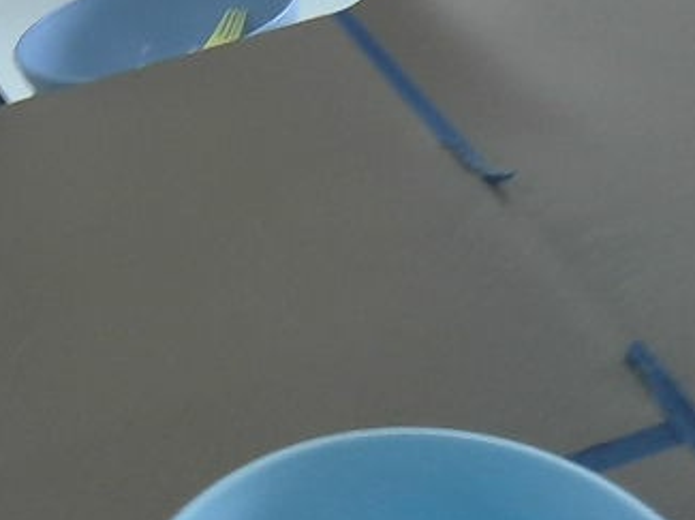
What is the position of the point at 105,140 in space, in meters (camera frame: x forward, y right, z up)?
(0.532, -0.128, 0.063)

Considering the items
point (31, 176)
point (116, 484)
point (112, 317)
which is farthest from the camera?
point (31, 176)

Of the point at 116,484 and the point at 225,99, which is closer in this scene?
the point at 116,484

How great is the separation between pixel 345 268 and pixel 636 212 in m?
0.12

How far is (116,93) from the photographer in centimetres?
58.2

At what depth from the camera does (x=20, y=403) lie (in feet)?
1.18

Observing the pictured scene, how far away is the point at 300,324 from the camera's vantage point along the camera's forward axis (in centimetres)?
37.1

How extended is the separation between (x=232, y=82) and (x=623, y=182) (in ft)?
0.80

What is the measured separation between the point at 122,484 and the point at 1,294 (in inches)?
5.68

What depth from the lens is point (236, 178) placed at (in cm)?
47.4

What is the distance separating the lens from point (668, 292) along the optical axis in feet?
1.15

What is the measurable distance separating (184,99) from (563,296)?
28.0cm

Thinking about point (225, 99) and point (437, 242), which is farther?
point (225, 99)

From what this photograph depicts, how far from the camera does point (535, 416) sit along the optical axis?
1.021 feet

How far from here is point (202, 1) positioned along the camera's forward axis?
769mm

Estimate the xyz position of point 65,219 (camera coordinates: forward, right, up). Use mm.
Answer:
(469, -133, 19)

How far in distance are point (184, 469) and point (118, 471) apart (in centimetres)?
2.3

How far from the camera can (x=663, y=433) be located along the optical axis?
0.972 ft

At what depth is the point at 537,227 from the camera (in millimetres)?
397

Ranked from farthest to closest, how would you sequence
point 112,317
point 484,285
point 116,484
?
point 112,317 > point 484,285 > point 116,484

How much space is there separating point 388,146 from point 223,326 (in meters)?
0.14

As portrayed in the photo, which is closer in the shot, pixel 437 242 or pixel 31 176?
pixel 437 242

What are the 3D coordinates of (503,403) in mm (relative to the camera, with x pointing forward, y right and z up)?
(318, 50, -46)
